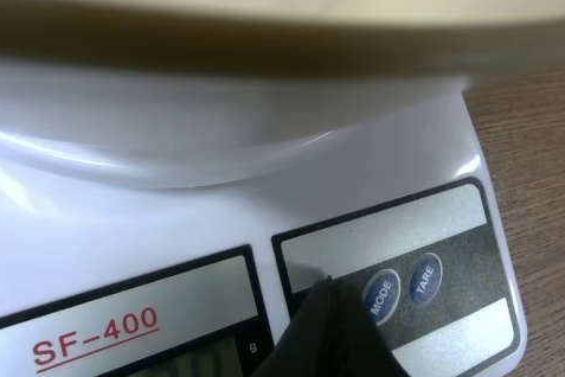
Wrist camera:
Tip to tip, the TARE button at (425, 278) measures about 15 millimeters.
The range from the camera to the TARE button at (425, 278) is 108 millimeters.
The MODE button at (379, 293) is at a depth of 103 millimeters.
